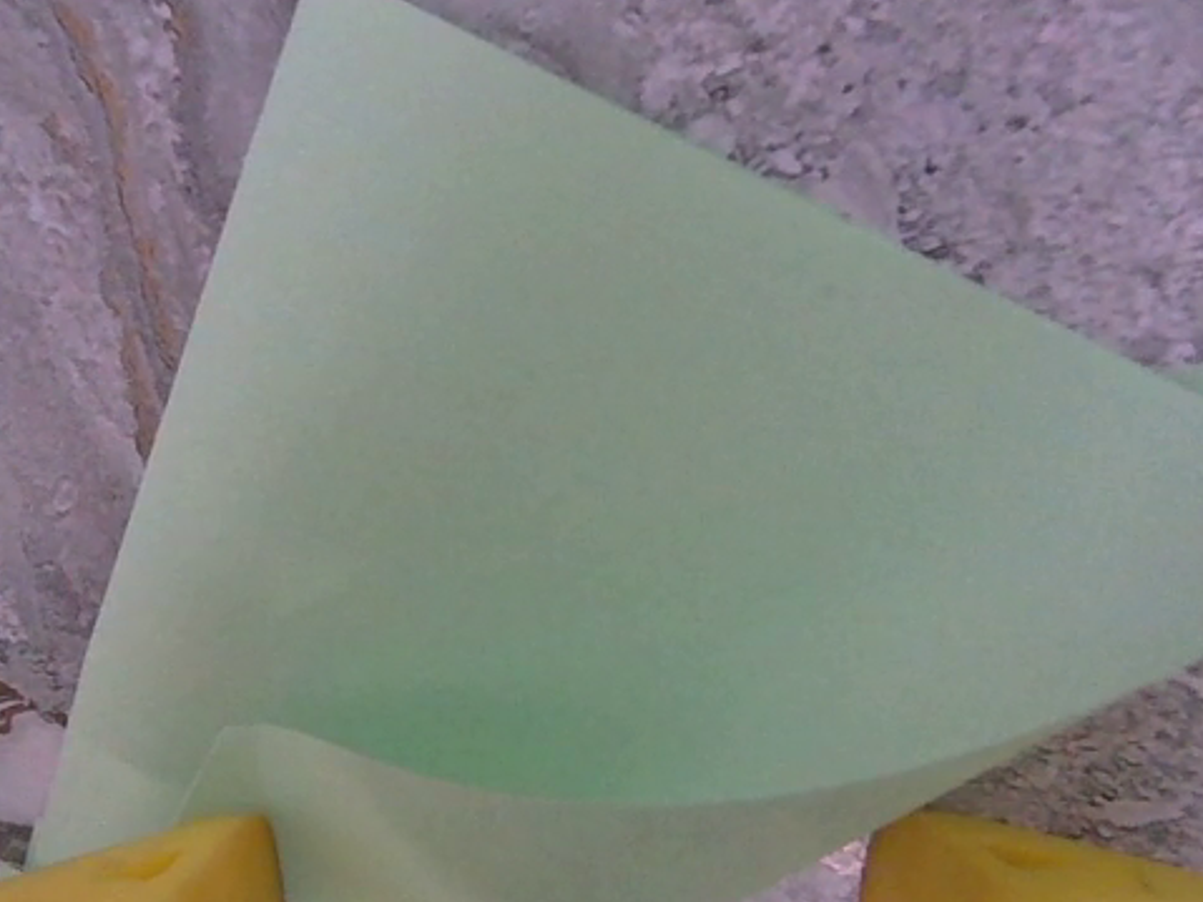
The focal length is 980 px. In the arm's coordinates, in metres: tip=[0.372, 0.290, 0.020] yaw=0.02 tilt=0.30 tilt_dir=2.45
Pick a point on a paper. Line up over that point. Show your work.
Paper: at (601, 496)
Going straight down, the gripper lands at: (593, 848)
Gap right in the image ≈ 0.002 m
Gap up in the image ≈ 0.035 m
Image right, in the arm's axes = (cos(yaw), sin(yaw)) = (cos(0.02), sin(0.02)) = (1.000, 0.020)
Image up, in the arm's axes = (-sin(yaw), cos(yaw)) = (-0.020, 1.000)
Move = gap right * image right + gap up * image up = 0.002 * (1.000, 0.020) + 0.035 * (-0.020, 1.000) = (0.001, 0.035) m
Target = tip + move = (0.372, 0.290) + (0.001, 0.035) = (0.373, 0.325) m
Length of the move = sqrt(0.001^2 + 0.035^2) = 0.035 m
Lined up before moving (within 0.02 m)? 0.035 >= 0.02, so no
